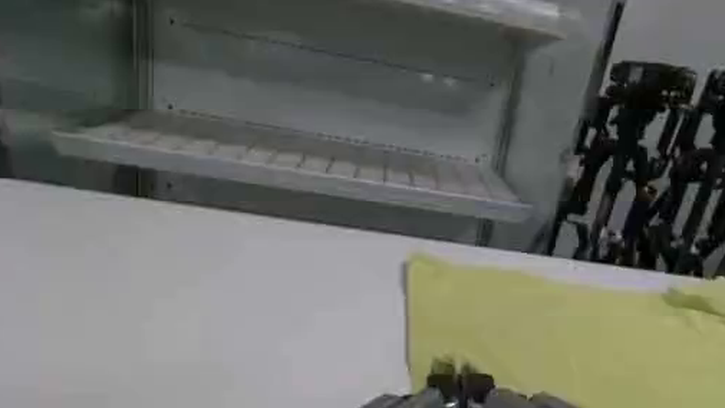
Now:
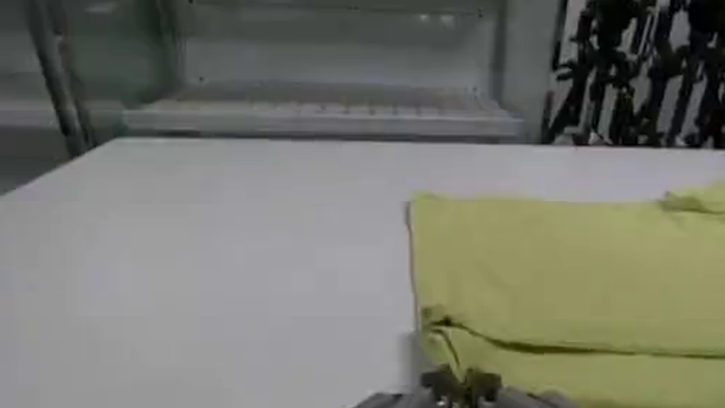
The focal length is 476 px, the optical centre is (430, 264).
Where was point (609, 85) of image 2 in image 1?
[628, 180]
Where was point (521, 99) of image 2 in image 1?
[530, 183]
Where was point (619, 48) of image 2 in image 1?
[641, 141]
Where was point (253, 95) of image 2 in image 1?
[224, 134]
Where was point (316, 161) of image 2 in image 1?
[259, 251]
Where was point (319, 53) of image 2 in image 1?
[309, 99]
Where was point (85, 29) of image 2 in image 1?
[18, 29]
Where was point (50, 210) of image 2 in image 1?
out of view
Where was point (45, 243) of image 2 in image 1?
out of view
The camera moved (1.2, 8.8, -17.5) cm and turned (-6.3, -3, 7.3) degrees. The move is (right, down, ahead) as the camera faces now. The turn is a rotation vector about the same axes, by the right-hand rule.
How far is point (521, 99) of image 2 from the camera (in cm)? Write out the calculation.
Match in image 1: (530, 183)
Lens distortion: small
Corrected for the turn = (530, 183) rotated by (6.3, 3, -7.3) degrees = (544, 112)
Parallax in x = 544 - 521 = 23 px
Pixels from centre = 544 - 430 = 114 px
Depth = (focal length * move right - pixels from centre * move ahead) / parallax = (476 * 1.2 - 114 * (-17.5)) / 23 = (571.2 - (-1995)) / 23 = 2566.2 / 23 = 111.6 cm
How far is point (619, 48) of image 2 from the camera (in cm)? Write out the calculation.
Match in image 1: (641, 141)
Lens distortion: small
Corrected for the turn = (641, 141) rotated by (6.3, 3, -7.3) degrees = (658, 50)
Parallax in x = 658 - 619 = 39 px
Pixels from centre = 658 - 430 = 228 px
Depth = (focal length * move right - pixels from centre * move ahead) / parallax = (476 * 1.2 - 228 * (-17.5)) / 39 = (571.2 - (-3990)) / 39 = 4561.2 / 39 = 117.0 cm
